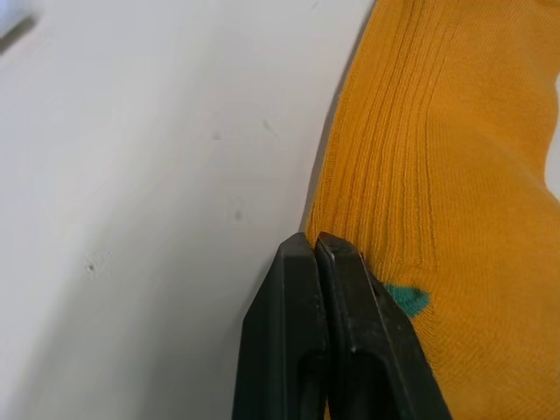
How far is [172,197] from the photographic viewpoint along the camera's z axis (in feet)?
0.347

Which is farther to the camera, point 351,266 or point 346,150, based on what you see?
point 346,150

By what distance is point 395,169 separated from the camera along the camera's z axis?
103 mm

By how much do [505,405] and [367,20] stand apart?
0.133 metres

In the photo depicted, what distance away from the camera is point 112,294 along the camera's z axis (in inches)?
3.67

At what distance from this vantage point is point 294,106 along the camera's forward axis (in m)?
0.119

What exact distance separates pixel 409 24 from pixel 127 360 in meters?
0.146

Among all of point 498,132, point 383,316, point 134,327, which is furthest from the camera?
point 498,132

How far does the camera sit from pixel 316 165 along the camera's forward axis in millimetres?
107

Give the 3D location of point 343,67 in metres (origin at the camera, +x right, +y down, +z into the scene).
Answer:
(0.023, -0.050, 0.122)

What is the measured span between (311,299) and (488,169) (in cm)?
7.8

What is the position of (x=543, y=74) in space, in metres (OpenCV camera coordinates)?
(0.103, -0.053, 0.134)

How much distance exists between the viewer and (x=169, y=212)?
0.340ft

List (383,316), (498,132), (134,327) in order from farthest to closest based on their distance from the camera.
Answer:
(498,132) → (134,327) → (383,316)

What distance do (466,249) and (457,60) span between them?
0.246 ft

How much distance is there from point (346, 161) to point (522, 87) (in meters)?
0.081

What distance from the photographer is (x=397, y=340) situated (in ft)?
0.196

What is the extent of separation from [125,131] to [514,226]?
124mm

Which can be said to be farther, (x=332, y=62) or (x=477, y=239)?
(x=332, y=62)

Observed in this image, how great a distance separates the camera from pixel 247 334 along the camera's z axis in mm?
64

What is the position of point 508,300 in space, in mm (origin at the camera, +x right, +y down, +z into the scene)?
(60, 24, 89)

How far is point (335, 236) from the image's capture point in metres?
0.085

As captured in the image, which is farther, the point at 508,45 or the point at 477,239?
the point at 508,45
